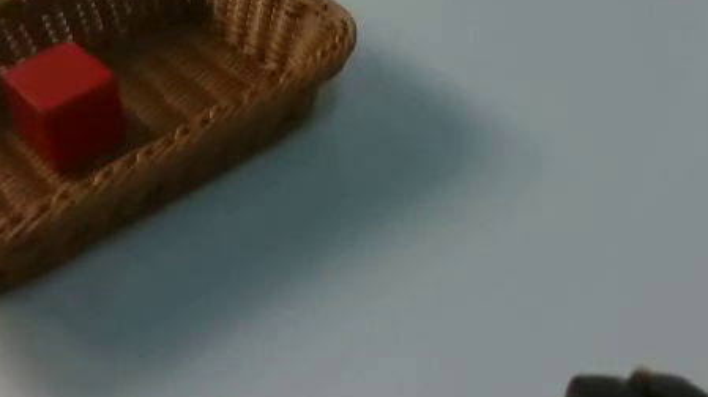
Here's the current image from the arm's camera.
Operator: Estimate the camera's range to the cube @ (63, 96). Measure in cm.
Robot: 56 centimeters
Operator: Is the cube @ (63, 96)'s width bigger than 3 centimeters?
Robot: yep
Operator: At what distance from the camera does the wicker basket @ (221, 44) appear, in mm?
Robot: 668 millimeters
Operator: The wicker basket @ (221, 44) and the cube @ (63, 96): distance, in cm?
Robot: 15 centimeters
